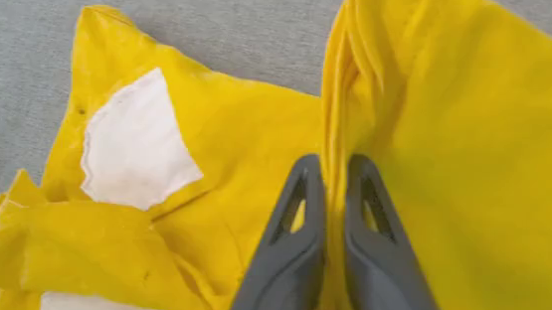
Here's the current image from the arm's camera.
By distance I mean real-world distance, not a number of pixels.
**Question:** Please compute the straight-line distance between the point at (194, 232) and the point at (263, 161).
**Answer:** It comes to 4.1 cm.

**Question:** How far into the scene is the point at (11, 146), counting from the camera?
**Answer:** 30.0 cm from the camera.

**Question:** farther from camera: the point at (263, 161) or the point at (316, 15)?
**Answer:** The point at (316, 15) is more distant.

